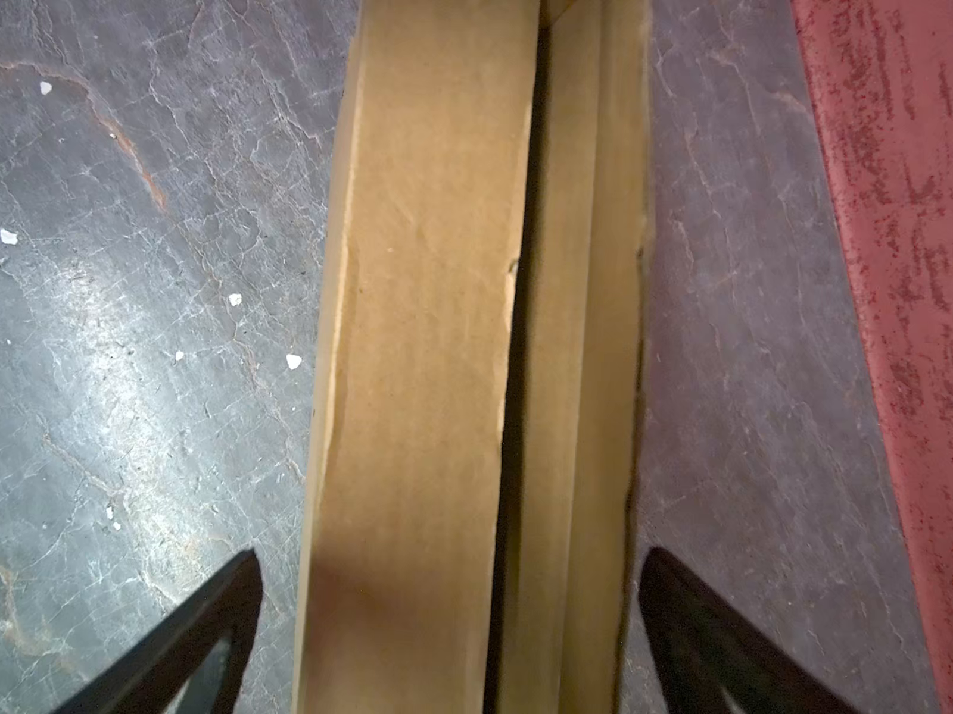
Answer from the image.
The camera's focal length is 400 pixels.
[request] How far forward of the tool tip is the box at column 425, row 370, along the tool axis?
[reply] 32 mm.
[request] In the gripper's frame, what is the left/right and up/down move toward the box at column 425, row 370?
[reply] 6 mm left, 34 mm up.
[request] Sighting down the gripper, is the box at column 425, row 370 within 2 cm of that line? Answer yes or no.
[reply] No.
